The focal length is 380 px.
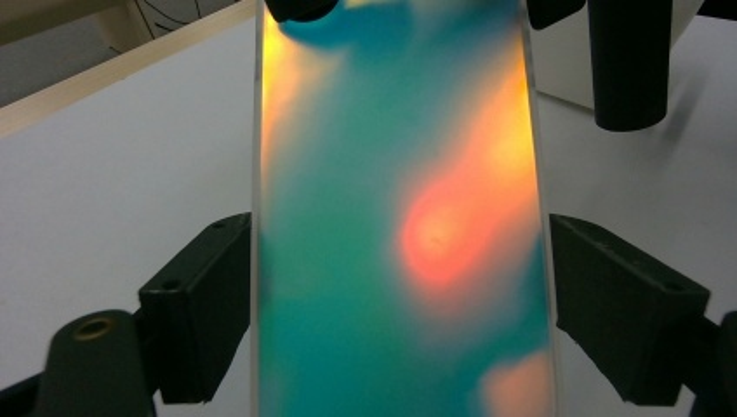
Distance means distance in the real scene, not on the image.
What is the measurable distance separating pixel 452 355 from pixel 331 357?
0.026 meters

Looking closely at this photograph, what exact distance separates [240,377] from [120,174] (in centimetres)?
17.8

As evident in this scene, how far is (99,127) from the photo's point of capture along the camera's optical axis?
0.974ft

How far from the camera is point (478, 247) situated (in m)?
0.081

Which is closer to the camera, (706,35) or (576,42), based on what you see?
(576,42)

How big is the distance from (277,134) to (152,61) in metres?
0.405

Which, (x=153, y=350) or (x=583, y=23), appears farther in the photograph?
(x=583, y=23)

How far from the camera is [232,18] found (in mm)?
460

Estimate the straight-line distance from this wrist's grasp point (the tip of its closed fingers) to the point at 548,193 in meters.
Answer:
0.163

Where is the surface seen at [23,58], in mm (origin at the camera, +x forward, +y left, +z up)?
(1774, 1628, 710)

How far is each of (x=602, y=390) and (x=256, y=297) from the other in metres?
0.163

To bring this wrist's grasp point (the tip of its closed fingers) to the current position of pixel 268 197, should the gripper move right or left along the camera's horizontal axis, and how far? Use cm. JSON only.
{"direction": "left", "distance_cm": 3.2}

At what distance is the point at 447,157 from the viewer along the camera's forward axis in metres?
0.083

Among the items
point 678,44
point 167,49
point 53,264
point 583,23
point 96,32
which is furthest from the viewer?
point 96,32

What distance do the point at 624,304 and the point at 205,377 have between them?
7.8cm

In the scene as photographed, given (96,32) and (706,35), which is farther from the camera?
(96,32)

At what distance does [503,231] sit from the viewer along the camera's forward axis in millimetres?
81

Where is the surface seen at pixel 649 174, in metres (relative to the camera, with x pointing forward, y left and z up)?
(0.246, -0.186, 0.022)

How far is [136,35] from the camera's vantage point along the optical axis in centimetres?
157.6

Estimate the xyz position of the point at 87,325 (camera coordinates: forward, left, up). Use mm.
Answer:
(62, 46, -20)

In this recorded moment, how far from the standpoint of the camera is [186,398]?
2.65 inches

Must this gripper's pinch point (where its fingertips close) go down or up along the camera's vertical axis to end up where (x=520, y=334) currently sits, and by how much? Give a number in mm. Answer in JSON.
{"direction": "down", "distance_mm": 21}

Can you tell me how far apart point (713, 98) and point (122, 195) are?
44.7cm

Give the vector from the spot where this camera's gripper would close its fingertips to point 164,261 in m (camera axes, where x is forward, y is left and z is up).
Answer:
(0.102, 0.127, -0.024)

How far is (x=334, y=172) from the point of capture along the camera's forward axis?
0.081m

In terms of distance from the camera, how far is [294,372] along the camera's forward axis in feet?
0.249

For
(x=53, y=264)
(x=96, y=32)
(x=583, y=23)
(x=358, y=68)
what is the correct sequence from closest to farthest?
(x=358, y=68) < (x=53, y=264) < (x=583, y=23) < (x=96, y=32)
